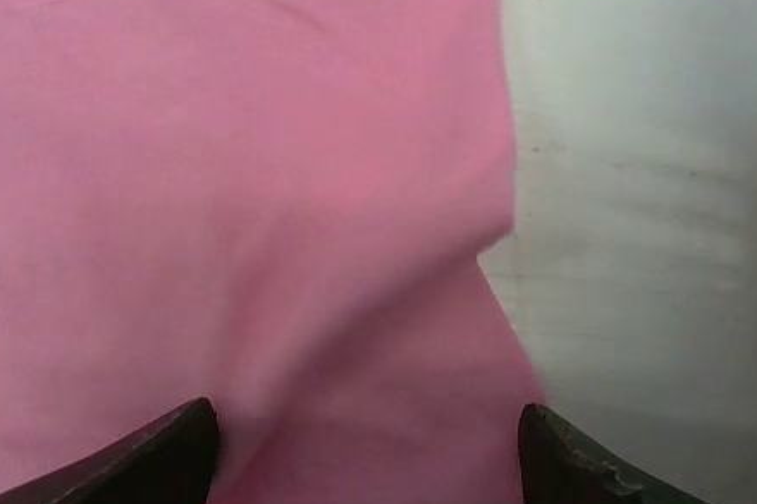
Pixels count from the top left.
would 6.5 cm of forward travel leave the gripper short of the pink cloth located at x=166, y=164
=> no
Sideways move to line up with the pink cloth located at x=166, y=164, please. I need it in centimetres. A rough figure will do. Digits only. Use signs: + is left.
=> 5
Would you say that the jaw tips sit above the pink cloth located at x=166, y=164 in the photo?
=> no
